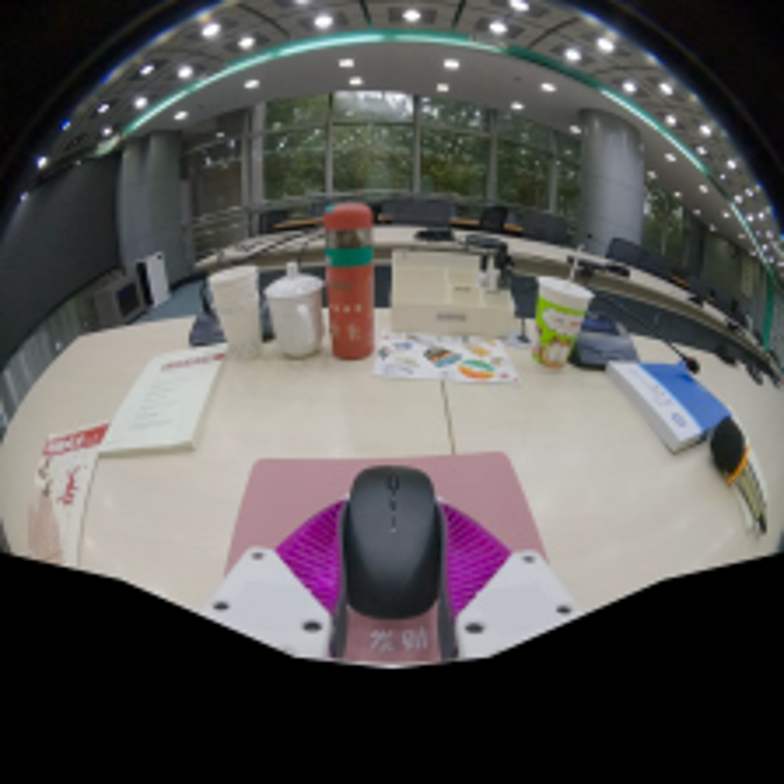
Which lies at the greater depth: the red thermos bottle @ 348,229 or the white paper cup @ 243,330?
white paper cup
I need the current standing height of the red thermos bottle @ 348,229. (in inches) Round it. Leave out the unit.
8
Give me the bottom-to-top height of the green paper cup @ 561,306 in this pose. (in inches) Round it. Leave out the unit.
5
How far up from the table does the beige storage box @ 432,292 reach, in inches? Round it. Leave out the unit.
4
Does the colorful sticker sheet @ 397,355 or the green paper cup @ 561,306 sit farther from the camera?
colorful sticker sheet
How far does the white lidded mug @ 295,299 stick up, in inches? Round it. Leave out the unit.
5
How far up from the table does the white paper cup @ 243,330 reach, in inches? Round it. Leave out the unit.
3
